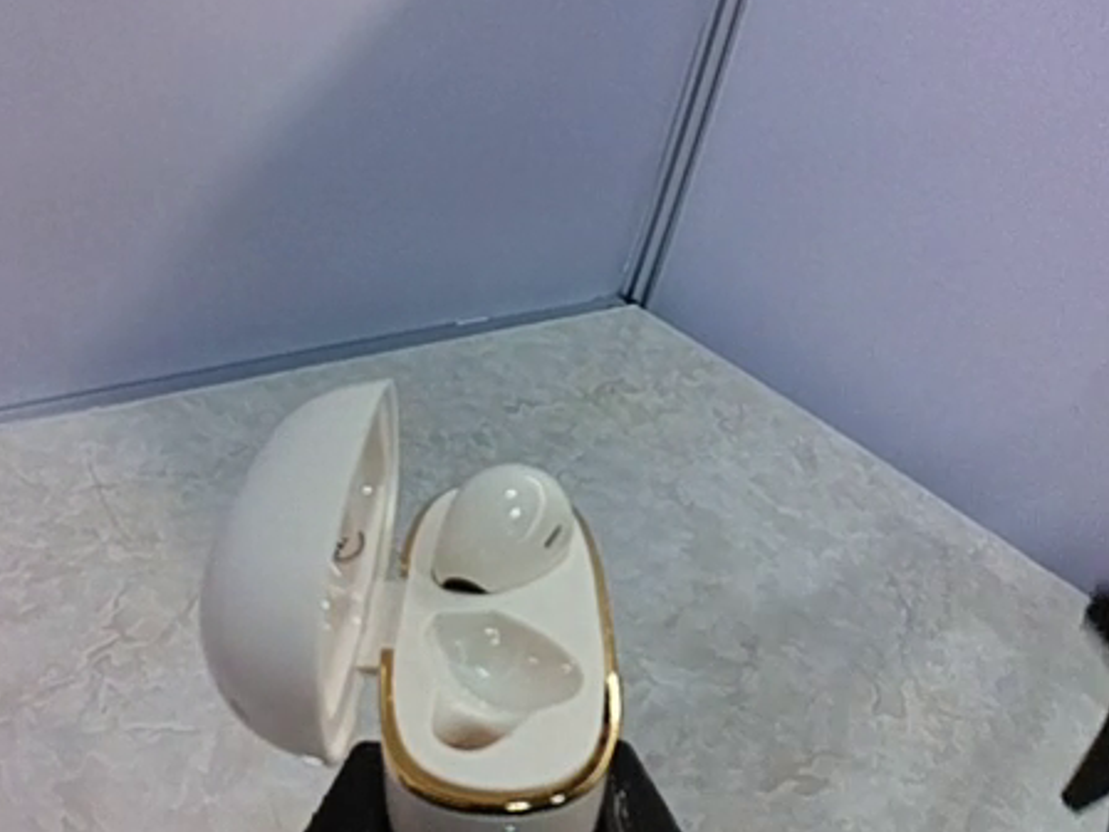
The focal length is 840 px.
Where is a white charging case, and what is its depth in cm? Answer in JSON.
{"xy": [498, 684], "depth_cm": 7.6}
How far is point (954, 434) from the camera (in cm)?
80.4
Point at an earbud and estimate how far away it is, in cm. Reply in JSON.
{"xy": [508, 528], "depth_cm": 8.8}
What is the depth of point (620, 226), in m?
0.994
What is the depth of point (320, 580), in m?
0.073
